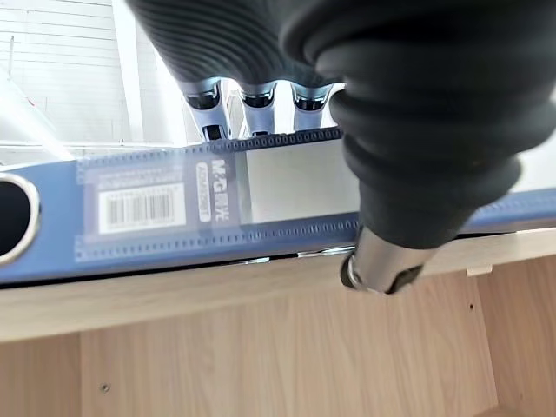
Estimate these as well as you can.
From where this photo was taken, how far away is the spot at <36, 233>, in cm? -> Estimated at 9.2 centimeters.
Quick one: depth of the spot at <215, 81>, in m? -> The depth is 0.089 meters.
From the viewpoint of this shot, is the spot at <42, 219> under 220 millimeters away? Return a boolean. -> true
